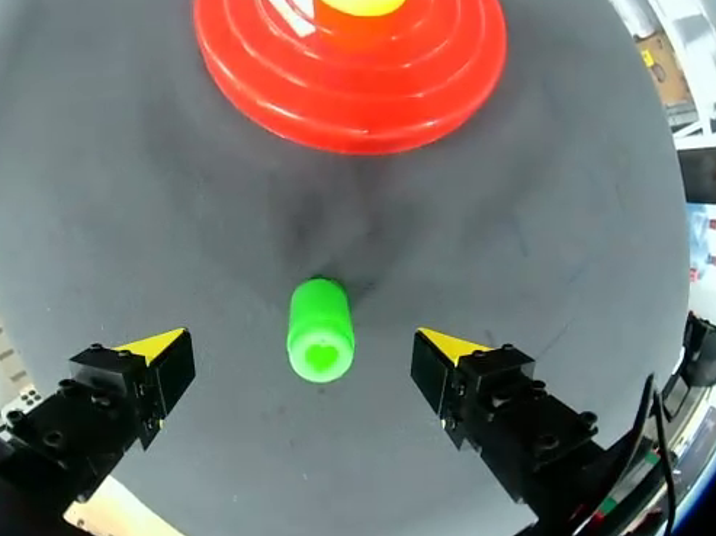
(1) Estimate the distance from the camera to the surface at (222,87).
A: 0.11 meters
B: 0.06 meters
C: 0.03 meters
Solution: A
(2) Estimate the distance from the camera to the surface at (240,125).
A: 0.13 meters
B: 0.09 meters
Solution: A
(3) Estimate the distance from the camera to the surface at (555,170).
A: 0.16 meters
B: 0.70 meters
C: 0.33 meters
Solution: A
(4) Estimate the distance from the camera to the surface at (148,301).
A: 0.08 meters
B: 0.14 meters
C: 0.03 meters
D: 0.05 meters
Solution: B
